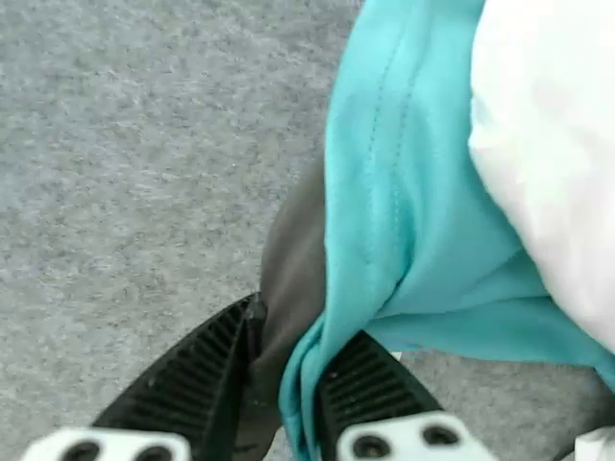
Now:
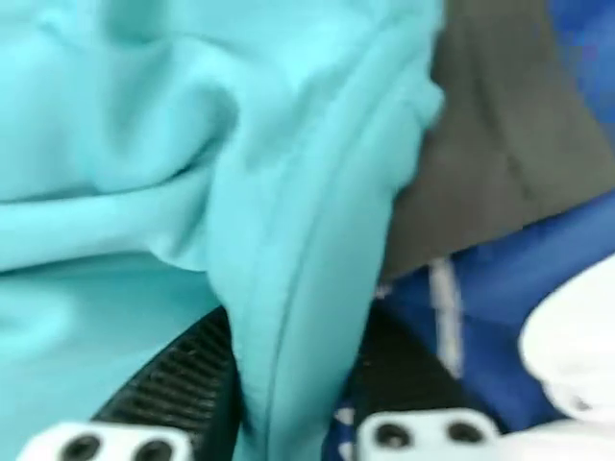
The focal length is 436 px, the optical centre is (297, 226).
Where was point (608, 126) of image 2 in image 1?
out of view
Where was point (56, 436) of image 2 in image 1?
on the gripper
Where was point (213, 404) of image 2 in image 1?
on the gripper
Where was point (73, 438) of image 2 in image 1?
on the gripper
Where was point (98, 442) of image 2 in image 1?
on the gripper
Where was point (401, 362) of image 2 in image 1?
on the gripper
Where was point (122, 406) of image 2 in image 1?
on the gripper
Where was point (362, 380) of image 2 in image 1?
on the gripper
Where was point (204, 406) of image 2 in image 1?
on the gripper
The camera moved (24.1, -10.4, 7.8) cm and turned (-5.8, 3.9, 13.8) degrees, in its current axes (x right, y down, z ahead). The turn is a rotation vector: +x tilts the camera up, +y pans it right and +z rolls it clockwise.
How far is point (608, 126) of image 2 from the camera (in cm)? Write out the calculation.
Match in image 1: out of view, so can't triangulate
Estimated depth ≈ 10.1 cm
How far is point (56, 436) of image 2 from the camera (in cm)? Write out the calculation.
Match in image 1: it moves with the camera, so can't triangulate
Estimated depth ≈ 7.2 cm
